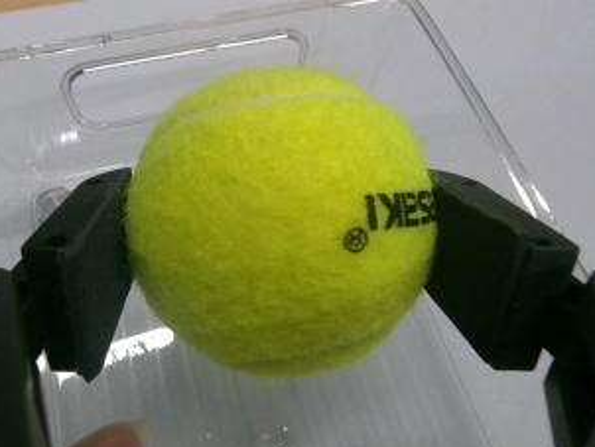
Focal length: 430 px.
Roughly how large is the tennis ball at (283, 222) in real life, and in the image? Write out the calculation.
Real size ≈ 6.6 cm
Endpoints: (127, 222), (434, 222)
Size in pixels = 434 - 127 = 307 px
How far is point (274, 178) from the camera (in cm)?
7.7
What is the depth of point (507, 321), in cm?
7.9
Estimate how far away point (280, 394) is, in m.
0.16
